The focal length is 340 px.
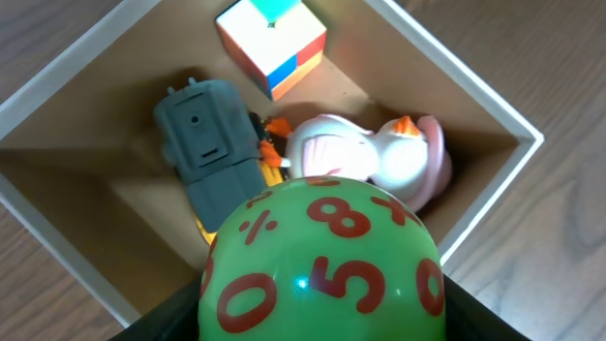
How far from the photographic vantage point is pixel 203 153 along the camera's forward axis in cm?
17.7

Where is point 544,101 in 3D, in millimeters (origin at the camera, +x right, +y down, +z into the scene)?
(195, -56, 261)

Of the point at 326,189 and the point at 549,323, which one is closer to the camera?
the point at 326,189

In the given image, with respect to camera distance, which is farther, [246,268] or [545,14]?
[545,14]

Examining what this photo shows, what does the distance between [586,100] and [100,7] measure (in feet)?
1.293

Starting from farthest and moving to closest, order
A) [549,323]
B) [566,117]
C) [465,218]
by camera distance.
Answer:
[566,117], [549,323], [465,218]

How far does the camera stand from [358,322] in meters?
0.061

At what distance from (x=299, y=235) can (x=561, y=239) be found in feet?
0.881

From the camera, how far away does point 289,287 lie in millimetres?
64

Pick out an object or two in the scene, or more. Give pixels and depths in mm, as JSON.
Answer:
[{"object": "grey toy truck", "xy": [206, 148], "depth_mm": 177}, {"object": "green ball", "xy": [320, 271], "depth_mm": 65}, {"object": "multicoloured puzzle cube", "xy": [271, 35], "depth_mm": 206}]

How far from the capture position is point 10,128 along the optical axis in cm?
15.6

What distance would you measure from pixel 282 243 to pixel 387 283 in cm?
2.2

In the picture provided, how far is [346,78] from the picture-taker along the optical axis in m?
0.256

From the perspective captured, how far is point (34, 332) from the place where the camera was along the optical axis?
233mm

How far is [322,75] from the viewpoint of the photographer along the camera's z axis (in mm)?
256

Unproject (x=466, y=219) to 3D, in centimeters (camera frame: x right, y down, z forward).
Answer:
(7.5, 2.3, 15.1)

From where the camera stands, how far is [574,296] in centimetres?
24.2
